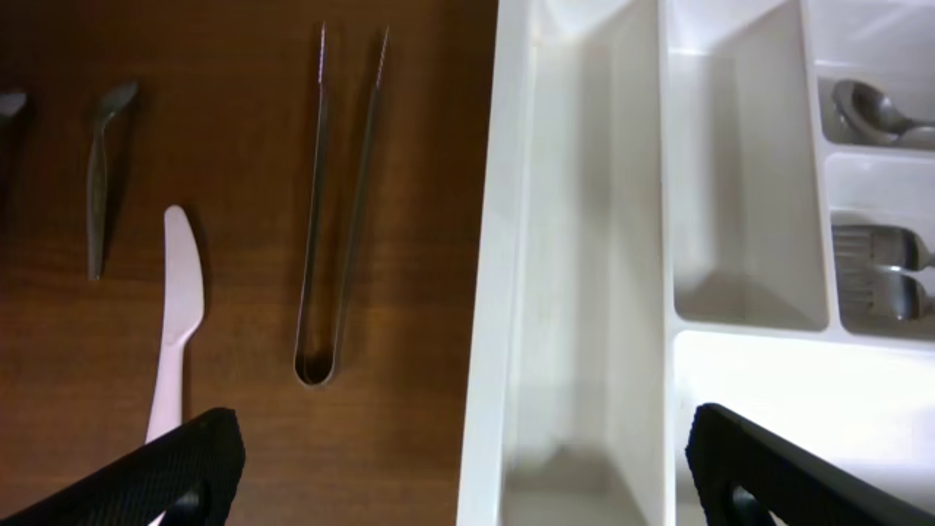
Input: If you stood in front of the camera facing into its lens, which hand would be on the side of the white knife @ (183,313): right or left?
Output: Right
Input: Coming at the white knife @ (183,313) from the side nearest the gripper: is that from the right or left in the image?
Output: Right
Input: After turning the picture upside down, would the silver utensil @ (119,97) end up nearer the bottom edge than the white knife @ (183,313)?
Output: Yes
